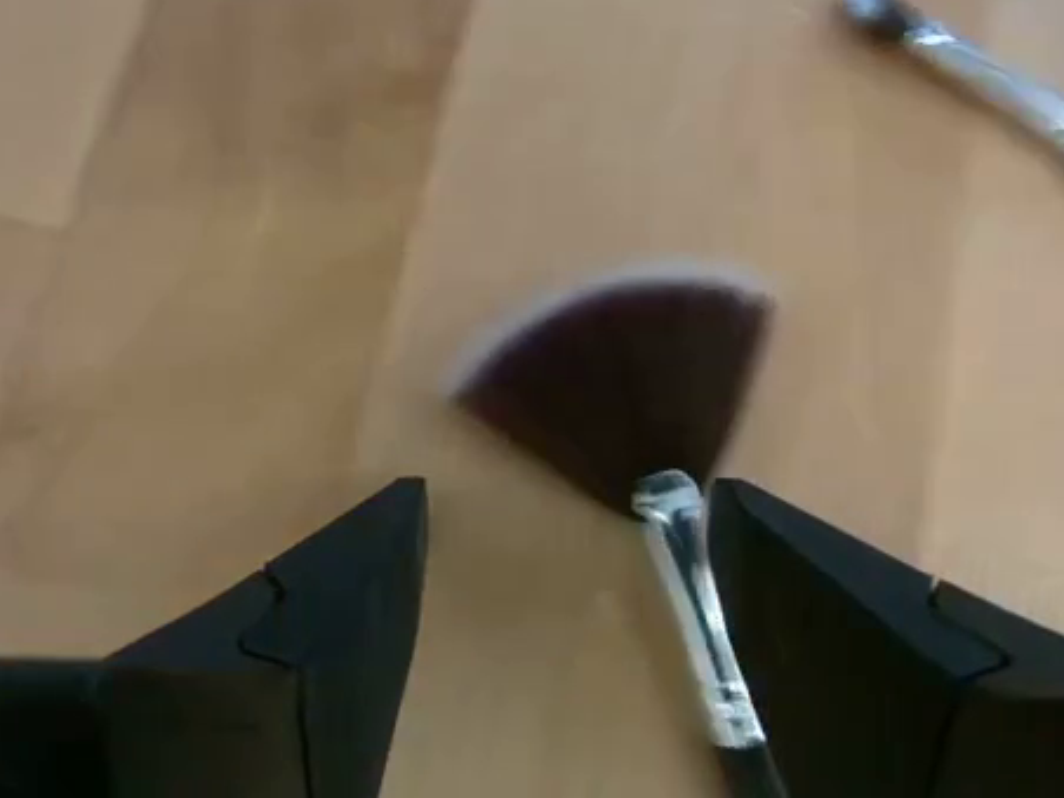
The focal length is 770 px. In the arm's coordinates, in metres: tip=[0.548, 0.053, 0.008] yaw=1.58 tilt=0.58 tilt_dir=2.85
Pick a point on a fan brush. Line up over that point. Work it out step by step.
Fan brush: at (641, 410)
Where the gripper would land: (543, 514)
Error right in the picture ≈ 0.016 m
Error up in the picture ≈ 0.016 m
Picture right, in the arm's axes = (cos(yaw), sin(yaw)) = (cos(1.58), sin(1.58)) = (-0.009, 1.000)
Picture up, in the arm's axes = (-sin(yaw), cos(yaw)) = (-1.000, -0.009)
Move = error right × picture right + error up × picture up = 0.016 × (-0.009, 1.000) + 0.016 × (-1.000, -0.009) = (-0.016, 0.016) m
Goal = tip + move = (0.548, 0.053) + (-0.016, 0.016) = (0.532, 0.069) m
Distance to move = √((-0.016)² + 0.016²) = 0.023 m
Already lined up (within 0.02 m)? 0.023 ≥ 0.02, so no
